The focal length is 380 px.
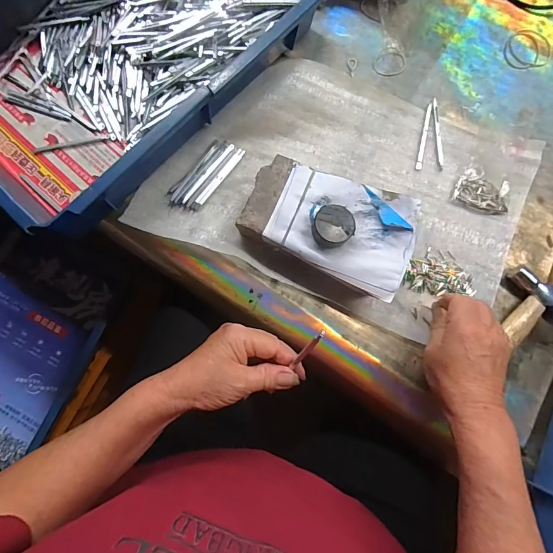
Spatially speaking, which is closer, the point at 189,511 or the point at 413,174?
the point at 189,511

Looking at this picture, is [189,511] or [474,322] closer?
[189,511]

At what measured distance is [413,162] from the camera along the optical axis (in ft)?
1.433

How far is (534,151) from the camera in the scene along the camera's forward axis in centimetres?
43.4

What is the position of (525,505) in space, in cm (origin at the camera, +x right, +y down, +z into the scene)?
(17.9, 16.2, 31.5)

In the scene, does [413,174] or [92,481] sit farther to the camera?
[413,174]

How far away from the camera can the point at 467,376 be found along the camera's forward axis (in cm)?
33.7

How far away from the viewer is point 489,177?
1.416ft

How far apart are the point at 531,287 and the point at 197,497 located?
0.367 metres

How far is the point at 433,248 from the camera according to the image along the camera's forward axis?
427 mm

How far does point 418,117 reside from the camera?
444mm

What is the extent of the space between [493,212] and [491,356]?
177 mm

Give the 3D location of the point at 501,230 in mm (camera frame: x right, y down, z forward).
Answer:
(244, -54, 432)

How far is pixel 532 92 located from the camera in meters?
0.463

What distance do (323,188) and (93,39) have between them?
0.324 metres

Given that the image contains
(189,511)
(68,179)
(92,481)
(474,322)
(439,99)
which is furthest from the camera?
(439,99)

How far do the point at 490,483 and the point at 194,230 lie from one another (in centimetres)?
32.8

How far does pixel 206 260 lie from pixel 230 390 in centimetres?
14.7

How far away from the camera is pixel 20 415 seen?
2.000ft

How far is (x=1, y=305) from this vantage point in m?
0.625

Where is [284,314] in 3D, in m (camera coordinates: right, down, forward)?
(0.007, 0.037, 0.410)

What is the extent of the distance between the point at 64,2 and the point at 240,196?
32.6 cm

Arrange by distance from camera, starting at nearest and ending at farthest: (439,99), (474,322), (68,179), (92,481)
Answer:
(92,481)
(474,322)
(68,179)
(439,99)
